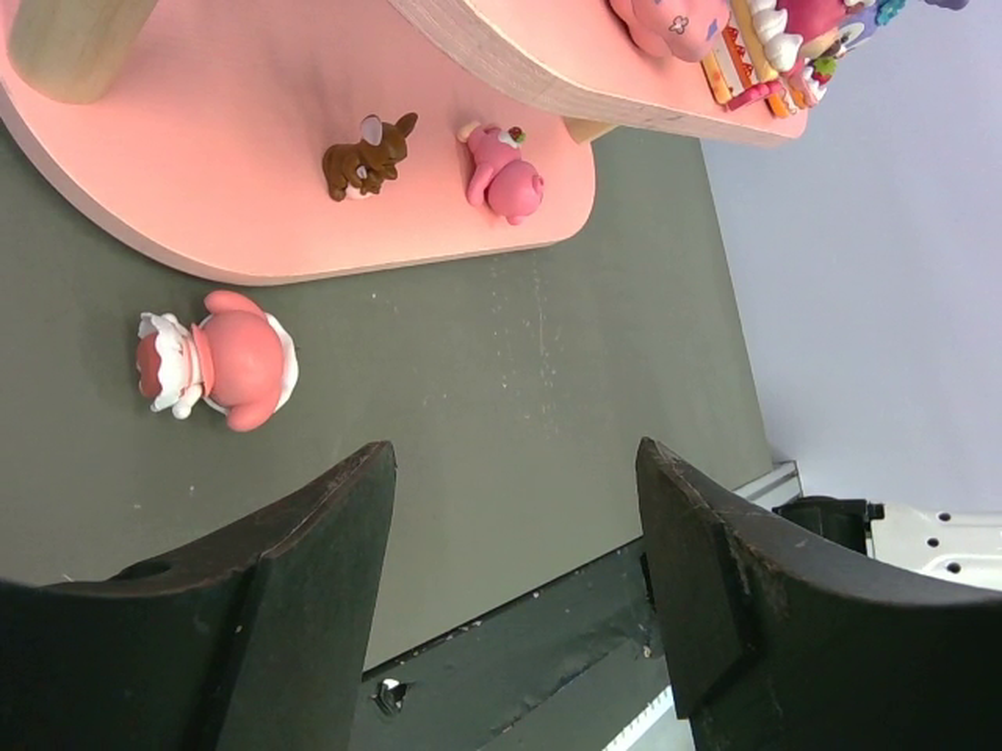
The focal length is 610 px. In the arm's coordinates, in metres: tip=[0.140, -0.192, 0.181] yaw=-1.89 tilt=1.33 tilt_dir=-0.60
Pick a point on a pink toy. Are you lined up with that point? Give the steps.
Pink toy: pixel (235, 360)
Where the gripper would land if it went straight down: (214, 509)
Error right in the image ≈ -0.014 m, ignoring height (the point only appears right of the landing spot because of the viewpoint)
Error up in the image ≈ 0.055 m
Image right, in the arm's axes = (cos(yaw), sin(yaw)) = (cos(-1.89), sin(-1.89)) = (-0.314, -0.949)
Image up, in the arm's axes = (-sin(yaw), cos(yaw)) = (0.949, -0.314)
Move = error right × image right + error up × image up = -0.014 × (-0.314, -0.949) + 0.055 × (0.949, -0.314) = (0.057, -0.004) m
Target = tip + move = (0.140, -0.192) + (0.057, -0.004) = (0.197, -0.196) m
Length of the move = √(0.057² + (-0.004)²) = 0.057 m
Lined up (within 0.02 m)? 0.057 ≥ 0.02, so no
